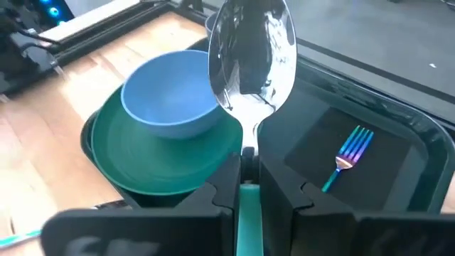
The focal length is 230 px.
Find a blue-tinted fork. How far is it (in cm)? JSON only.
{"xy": [350, 151], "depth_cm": 32.2}
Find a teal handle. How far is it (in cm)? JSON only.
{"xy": [247, 203], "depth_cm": 9.4}
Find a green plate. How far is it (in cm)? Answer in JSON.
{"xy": [170, 163], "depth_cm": 32.8}
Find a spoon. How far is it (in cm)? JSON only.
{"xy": [250, 52], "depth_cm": 10.5}
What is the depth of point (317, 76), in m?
0.403
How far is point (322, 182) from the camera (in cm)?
30.0
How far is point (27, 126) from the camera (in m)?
0.405
